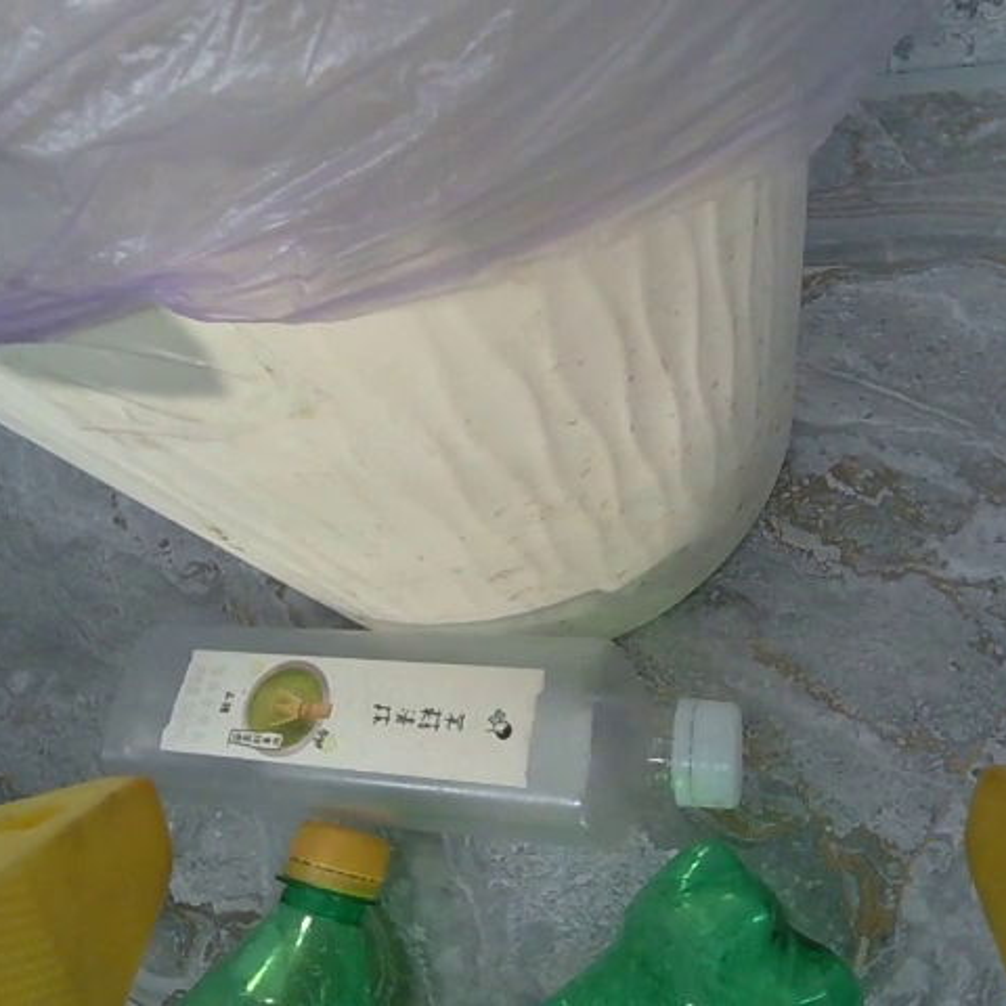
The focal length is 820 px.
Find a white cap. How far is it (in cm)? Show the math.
Location: (709, 728)
Edge pixels: (706, 701), (706, 807)
Size in pixels = 807 - 701 = 106 px
Real size ≈ 2.9 cm
Depth = focal length * real size / size in pixels = 820 * 2.9 / 106 = 22.4 cm
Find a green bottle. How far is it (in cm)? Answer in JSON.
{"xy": [709, 937], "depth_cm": 19.5}
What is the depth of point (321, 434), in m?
0.150
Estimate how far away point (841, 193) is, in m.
0.364
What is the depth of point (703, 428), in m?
0.213
